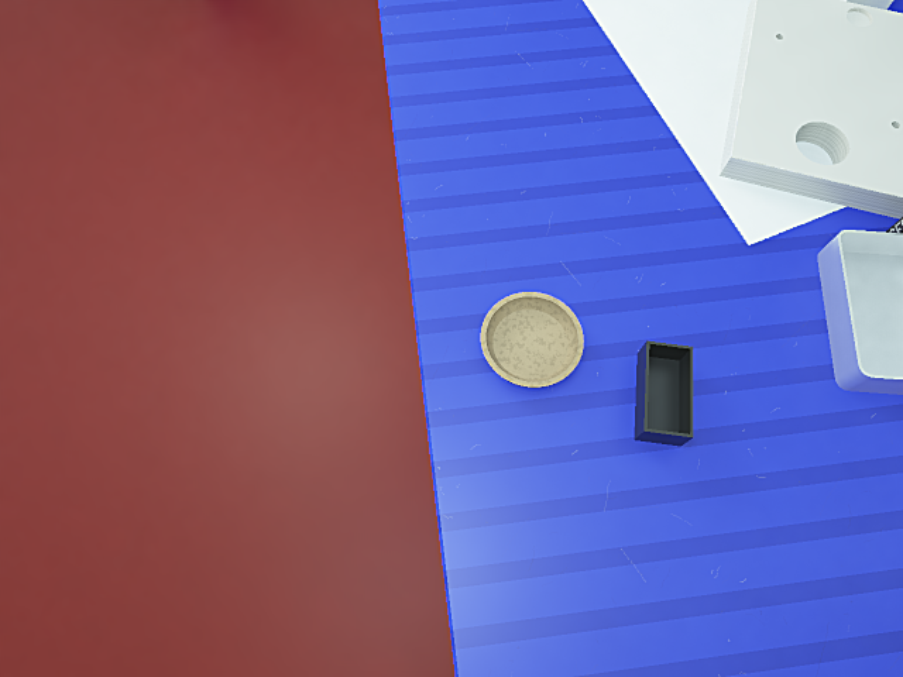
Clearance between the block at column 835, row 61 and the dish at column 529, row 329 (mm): 190
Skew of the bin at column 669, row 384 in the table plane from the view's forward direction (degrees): 7
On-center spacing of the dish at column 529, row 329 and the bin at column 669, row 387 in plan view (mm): 103
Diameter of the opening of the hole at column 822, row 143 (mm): 44
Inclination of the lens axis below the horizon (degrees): 68
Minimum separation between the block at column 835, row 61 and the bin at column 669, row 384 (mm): 176
